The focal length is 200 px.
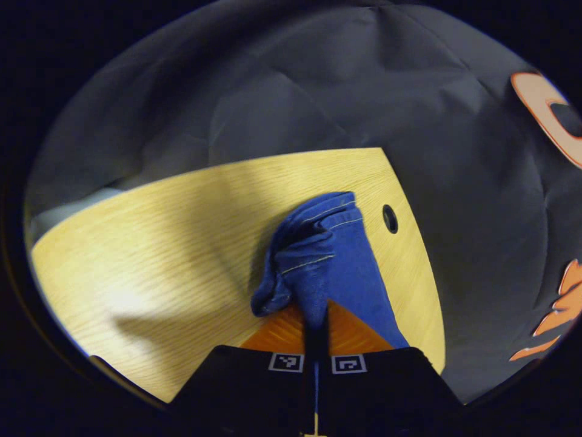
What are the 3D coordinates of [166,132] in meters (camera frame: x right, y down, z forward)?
(-0.311, -0.235, 0.355)

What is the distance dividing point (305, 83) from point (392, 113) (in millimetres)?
192

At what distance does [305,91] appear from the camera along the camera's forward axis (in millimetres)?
321

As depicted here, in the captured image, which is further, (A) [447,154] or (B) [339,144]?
(B) [339,144]

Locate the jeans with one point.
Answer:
(326, 267)

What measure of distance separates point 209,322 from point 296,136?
403mm

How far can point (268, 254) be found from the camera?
13.0cm

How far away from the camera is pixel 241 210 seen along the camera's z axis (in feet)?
0.443

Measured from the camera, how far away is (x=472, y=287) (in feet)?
1.009

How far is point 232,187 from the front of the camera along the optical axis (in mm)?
135

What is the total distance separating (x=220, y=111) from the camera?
0.346 meters

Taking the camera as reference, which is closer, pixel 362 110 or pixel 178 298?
pixel 178 298

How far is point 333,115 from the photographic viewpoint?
346mm

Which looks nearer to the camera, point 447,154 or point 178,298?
point 178,298

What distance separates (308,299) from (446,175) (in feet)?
1.259

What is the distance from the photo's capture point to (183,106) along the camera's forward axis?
31.5 cm

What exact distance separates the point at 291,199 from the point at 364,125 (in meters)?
0.316

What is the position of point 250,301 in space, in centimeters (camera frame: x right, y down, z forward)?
(-2.9, 6.3, 11.8)
